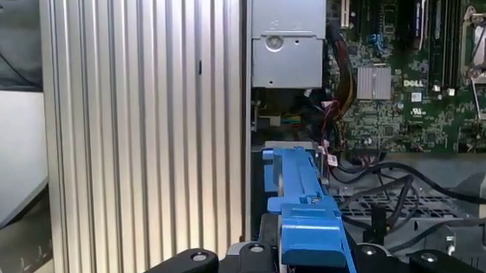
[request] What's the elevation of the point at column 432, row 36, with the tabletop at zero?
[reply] 3.1 centimeters.
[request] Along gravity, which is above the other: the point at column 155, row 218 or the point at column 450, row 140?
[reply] The point at column 450, row 140.
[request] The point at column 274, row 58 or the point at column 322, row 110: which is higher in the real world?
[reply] The point at column 274, row 58.
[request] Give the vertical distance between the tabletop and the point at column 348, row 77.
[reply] 10.0 centimeters.
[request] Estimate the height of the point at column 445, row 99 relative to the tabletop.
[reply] 2.6 centimeters.
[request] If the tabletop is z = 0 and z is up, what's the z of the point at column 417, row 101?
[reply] 2.7 centimeters.
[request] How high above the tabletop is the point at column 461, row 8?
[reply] 3.0 centimeters.
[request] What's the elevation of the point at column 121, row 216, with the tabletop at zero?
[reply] 0.0 centimeters.
